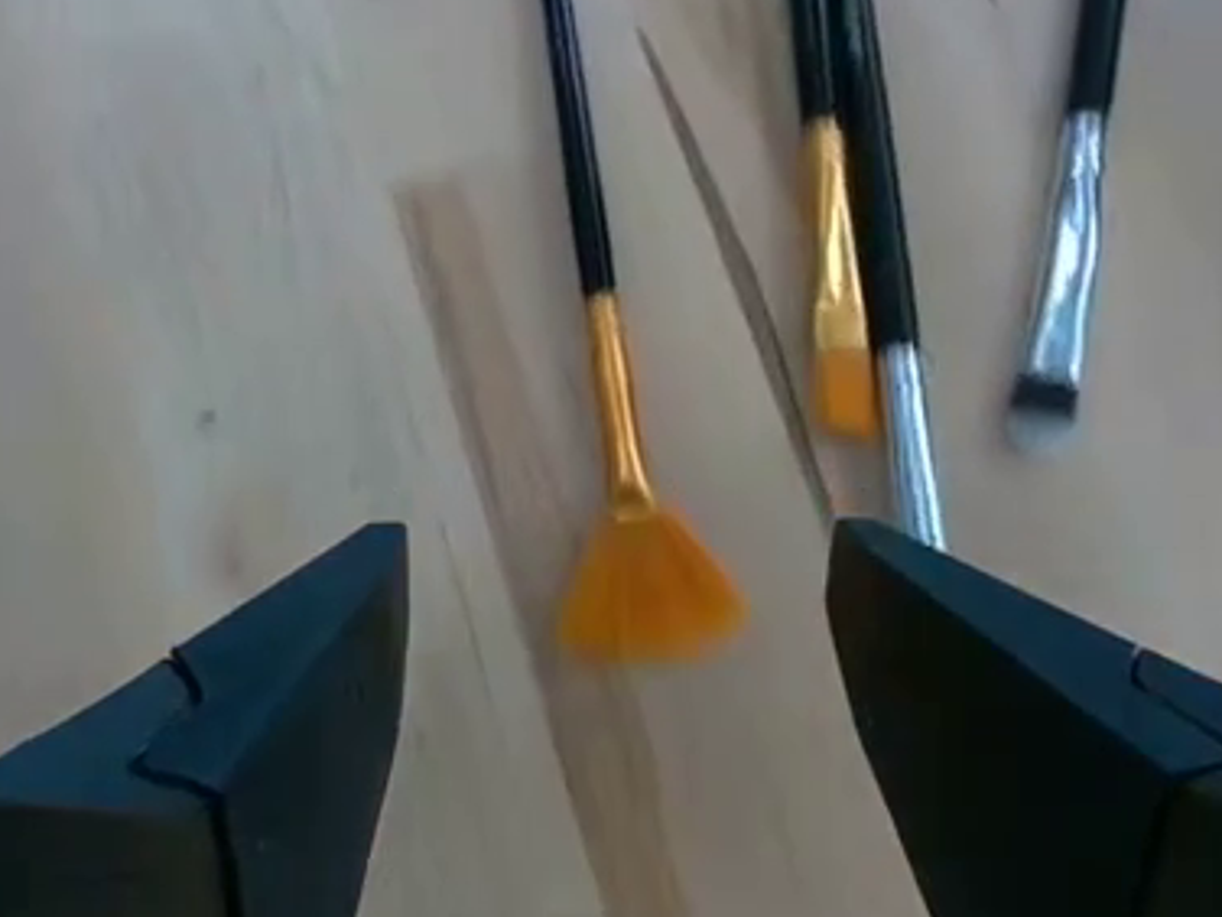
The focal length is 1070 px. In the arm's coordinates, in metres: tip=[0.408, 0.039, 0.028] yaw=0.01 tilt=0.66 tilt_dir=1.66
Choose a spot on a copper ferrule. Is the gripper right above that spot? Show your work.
Copper ferrule: at (632, 499)
Where the gripper would land: (640, 607)
Gap right in the picture ≈ -0.001 m
Gap up in the picture ≈ 0.014 m
Picture right, in the arm's axes = (cos(yaw), sin(yaw)) = (cos(0.01), sin(0.01)) = (1.000, 0.010)
Picture up, in the arm's axes = (-sin(yaw), cos(yaw)) = (-0.010, 1.000)
Move = gap right × picture right + gap up × picture up = -0.001 × (1.000, 0.010) + 0.014 × (-0.010, 1.000) = (-0.001, 0.014) m
New position = tip + move = (0.408, 0.039) + (-0.001, 0.014) = (0.407, 0.053) m
Distance to move = √((-0.001)² + 0.014²) = 0.014 m
Lined up (within 0.02 m)? 0.014 < 0.02, so yes
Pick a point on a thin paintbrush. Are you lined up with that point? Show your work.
Thin paintbrush: at (862, 95)
Where the gripper would land: (640, 607)
Gap right in the picture ≈ 0.035 m
Gap up in the picture ≈ 0.074 m
Picture right, in the arm's axes = (cos(yaw), sin(yaw)) = (cos(0.01), sin(0.01)) = (1.000, 0.010)
Picture up, in the arm's axes = (-sin(yaw), cos(yaw)) = (-0.010, 1.000)
Move = gap right × picture right + gap up × picture up = 0.035 × (1.000, 0.010) + 0.074 × (-0.010, 1.000) = (0.034, 0.074) m
New position = tip + move = (0.408, 0.039) + (0.034, 0.074) = (0.442, 0.113) m
Distance to move = √(0.034² + 0.074²) = 0.081 m
Lined up (within 0.02 m)? 0.081 ≥ 0.02, so no
